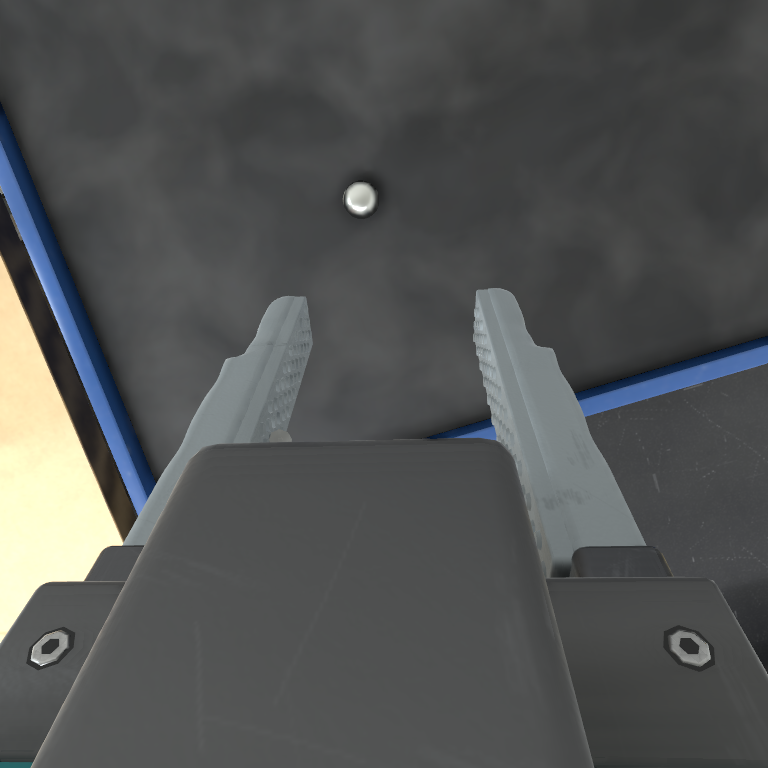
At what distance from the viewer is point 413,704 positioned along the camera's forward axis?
31mm

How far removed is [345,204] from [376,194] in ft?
0.046

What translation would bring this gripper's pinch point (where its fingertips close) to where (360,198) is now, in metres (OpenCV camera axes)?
(-0.012, -0.059, 0.064)

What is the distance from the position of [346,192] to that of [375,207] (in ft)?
0.046

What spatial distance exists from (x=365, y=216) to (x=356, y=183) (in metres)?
0.014

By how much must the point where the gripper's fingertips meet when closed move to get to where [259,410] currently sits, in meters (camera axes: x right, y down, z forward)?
(-0.029, 0.026, -0.054)

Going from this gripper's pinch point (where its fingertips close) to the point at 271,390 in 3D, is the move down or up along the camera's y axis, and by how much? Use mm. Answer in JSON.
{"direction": "down", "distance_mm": 22}

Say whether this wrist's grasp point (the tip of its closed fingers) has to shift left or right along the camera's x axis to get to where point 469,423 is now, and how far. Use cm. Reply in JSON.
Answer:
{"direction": "right", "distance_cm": 3.8}

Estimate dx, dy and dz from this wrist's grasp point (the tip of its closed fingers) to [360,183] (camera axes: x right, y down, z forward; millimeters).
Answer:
(-12, -65, 64)

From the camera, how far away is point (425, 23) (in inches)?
8.89

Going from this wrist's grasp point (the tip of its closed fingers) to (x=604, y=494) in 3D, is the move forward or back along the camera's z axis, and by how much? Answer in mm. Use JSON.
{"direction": "back", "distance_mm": 81}

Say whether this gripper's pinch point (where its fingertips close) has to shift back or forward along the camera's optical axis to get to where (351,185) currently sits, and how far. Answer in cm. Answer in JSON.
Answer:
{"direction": "forward", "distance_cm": 6.4}

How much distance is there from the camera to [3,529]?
388mm

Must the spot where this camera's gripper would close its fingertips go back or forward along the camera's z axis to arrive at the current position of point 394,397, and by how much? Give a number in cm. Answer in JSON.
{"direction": "forward", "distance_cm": 8.7}

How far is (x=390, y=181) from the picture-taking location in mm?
237

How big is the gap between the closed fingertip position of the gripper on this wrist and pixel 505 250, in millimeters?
98

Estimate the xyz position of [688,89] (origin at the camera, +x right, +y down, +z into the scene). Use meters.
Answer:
(0.128, -0.123, 0.225)

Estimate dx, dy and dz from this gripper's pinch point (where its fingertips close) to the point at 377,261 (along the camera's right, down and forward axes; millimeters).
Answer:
(-5, -35, 76)

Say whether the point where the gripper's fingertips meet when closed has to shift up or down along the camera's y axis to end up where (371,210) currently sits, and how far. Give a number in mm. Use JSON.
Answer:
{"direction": "up", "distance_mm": 55}

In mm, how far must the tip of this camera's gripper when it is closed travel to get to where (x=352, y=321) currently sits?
84
